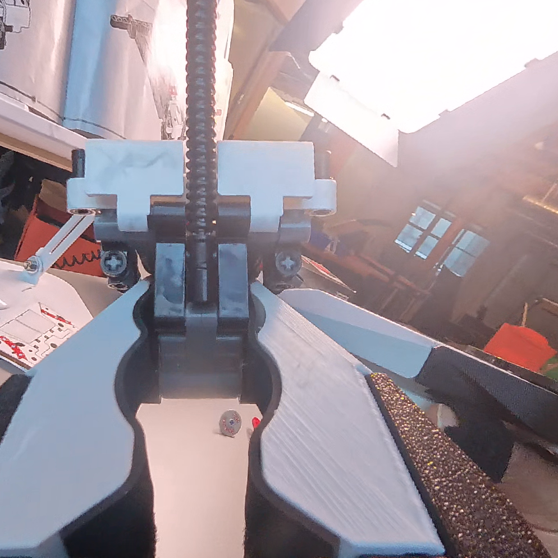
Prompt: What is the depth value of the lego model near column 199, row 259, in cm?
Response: 10.9

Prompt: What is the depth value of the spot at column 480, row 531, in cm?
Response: 6.7

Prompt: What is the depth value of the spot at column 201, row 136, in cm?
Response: 11.0

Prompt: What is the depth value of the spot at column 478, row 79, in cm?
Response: 66.6

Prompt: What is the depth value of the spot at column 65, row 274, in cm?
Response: 51.0

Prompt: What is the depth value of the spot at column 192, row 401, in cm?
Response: 41.3

